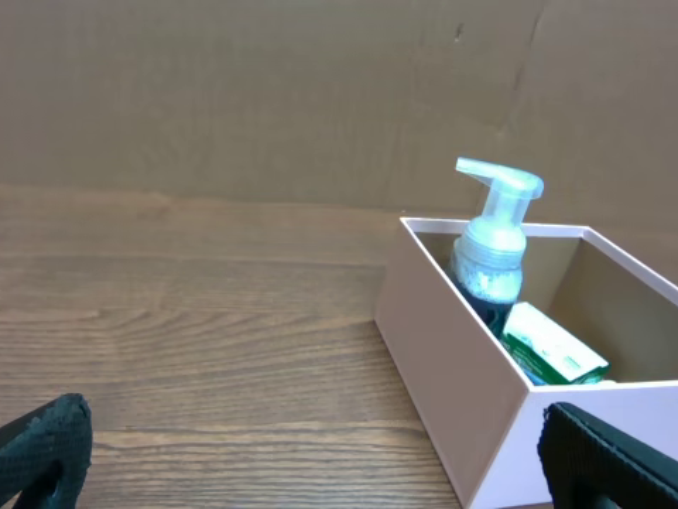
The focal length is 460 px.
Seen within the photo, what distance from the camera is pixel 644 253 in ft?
2.138

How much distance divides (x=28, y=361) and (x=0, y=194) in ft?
0.991

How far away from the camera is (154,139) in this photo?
54.5cm

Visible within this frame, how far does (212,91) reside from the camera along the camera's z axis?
531 mm

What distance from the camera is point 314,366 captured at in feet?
1.156

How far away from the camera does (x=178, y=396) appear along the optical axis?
304mm

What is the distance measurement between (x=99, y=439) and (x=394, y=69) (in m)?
0.493

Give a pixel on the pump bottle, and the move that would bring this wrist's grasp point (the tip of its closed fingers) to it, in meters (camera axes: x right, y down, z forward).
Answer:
(492, 253), offset (0.104, -0.034, 0.208)

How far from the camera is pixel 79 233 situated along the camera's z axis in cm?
46.4

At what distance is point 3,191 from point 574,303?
62.7 cm

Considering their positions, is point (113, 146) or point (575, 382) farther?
point (113, 146)

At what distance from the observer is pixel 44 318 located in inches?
13.65

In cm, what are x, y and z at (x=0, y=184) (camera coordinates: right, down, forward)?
(-40.6, -8.4, 52.9)

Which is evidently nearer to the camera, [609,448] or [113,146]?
[609,448]

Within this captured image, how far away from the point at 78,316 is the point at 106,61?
0.299m

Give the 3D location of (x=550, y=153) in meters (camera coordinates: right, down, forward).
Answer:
(0.301, -0.144, 0.665)

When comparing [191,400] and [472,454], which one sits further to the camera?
[191,400]

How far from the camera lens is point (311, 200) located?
2.063ft

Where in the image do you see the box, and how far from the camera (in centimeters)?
(459,382), 27.5 centimeters

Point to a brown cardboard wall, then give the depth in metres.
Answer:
[219,98], 0.536 metres
